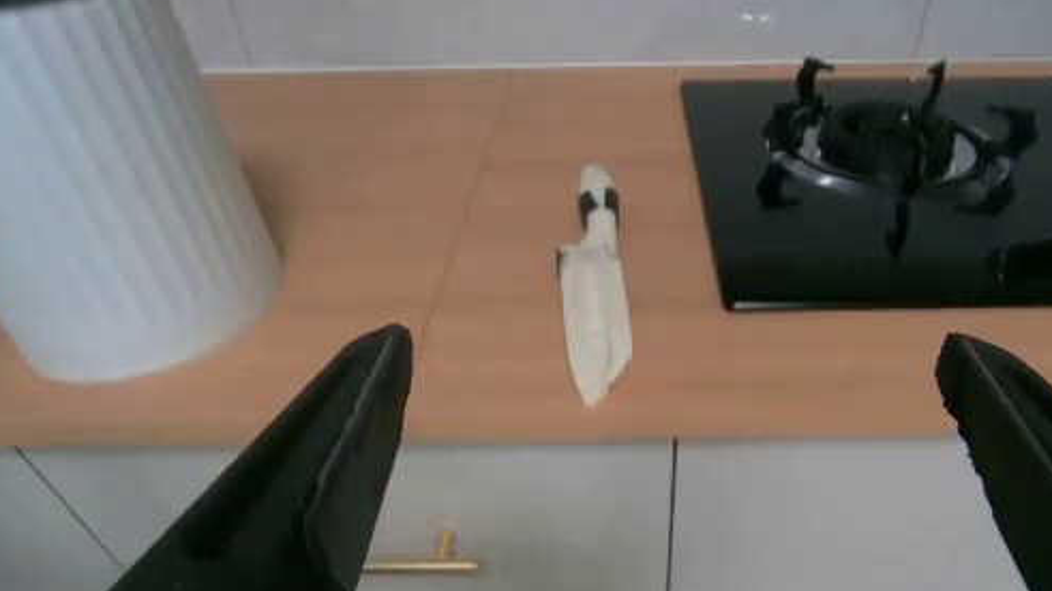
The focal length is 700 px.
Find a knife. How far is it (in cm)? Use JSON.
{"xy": [596, 305], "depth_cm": 45.4}
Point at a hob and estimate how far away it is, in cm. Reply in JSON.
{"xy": [954, 198], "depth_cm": 58.6}
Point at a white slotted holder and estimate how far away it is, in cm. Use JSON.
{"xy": [95, 187], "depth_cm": 34.9}
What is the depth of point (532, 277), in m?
0.499
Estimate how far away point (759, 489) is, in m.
0.465
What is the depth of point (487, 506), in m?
0.470
